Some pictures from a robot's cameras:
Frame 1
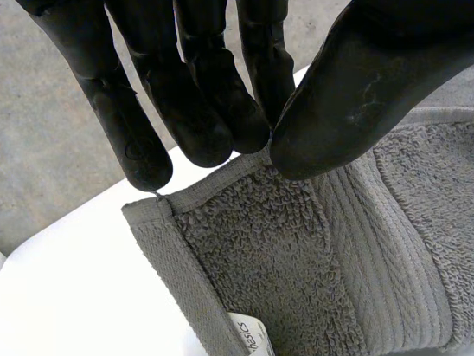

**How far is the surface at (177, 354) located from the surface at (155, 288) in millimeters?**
98 mm

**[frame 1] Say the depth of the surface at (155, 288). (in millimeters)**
382 mm

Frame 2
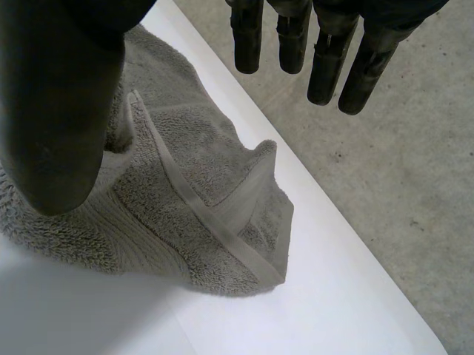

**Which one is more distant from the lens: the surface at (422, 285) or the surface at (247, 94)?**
the surface at (247, 94)

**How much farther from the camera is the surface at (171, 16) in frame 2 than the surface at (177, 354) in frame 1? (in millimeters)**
445 mm

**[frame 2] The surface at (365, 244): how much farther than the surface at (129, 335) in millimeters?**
478 mm

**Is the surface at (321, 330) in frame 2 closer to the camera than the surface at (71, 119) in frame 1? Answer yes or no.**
yes

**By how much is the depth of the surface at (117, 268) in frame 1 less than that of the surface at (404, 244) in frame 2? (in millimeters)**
157 mm

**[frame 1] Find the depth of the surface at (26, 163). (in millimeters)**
625 mm

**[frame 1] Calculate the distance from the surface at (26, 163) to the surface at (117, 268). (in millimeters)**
323 mm

